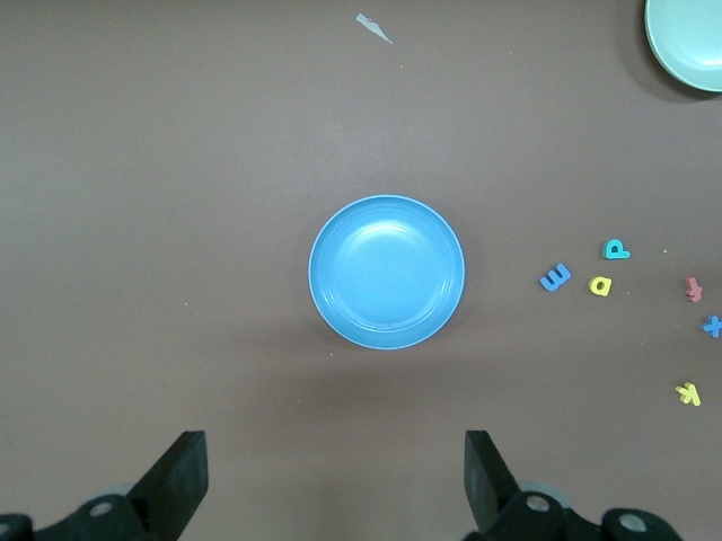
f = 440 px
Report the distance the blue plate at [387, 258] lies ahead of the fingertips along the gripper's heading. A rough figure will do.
41cm ahead.
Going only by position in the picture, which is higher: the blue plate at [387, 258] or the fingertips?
In the picture, the blue plate at [387, 258] appears higher than the fingertips.
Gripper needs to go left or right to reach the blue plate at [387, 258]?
Right for the blue plate at [387, 258].
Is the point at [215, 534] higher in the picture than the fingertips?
No.
